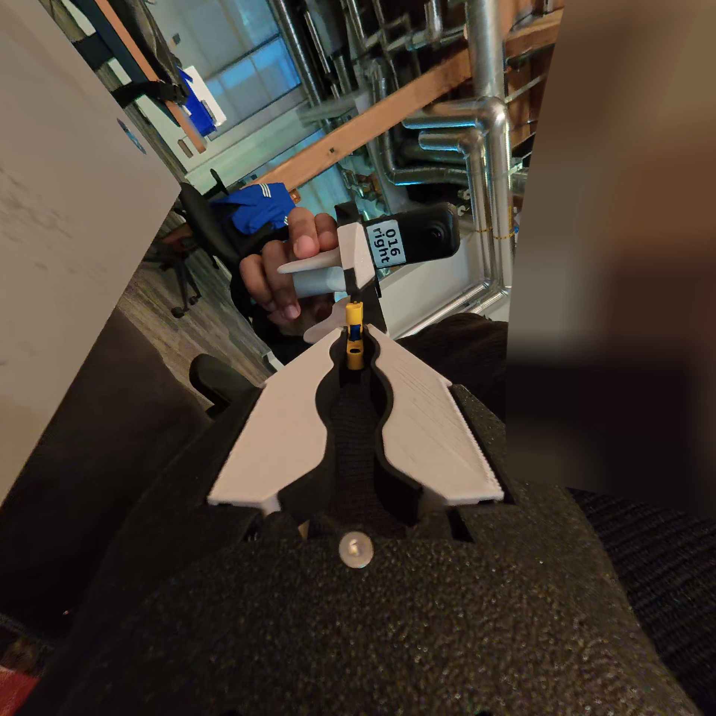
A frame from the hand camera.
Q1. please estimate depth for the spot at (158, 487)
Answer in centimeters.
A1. 7 cm

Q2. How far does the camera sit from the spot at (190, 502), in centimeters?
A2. 6 cm

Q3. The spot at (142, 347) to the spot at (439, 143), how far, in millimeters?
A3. 3133 mm

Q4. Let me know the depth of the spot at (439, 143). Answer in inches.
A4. 104 in

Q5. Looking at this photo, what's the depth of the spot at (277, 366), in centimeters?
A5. 315 cm

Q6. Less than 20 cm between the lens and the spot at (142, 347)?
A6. Nope

